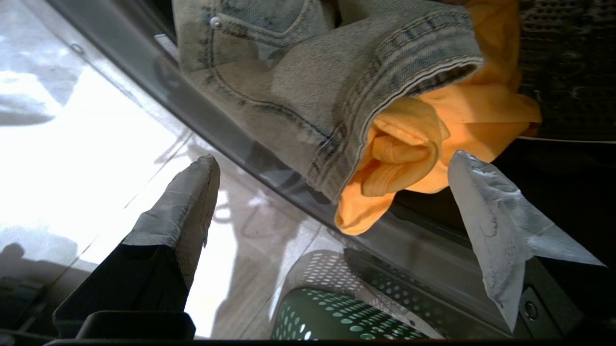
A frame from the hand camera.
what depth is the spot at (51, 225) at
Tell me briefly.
The depth of the spot at (51, 225) is 19.1 inches.
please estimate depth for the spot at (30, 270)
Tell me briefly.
The spot at (30, 270) appears at a camera distance of 18.9 inches.
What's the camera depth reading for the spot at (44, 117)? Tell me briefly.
The estimated depth of the spot at (44, 117) from the camera is 18.7 inches.
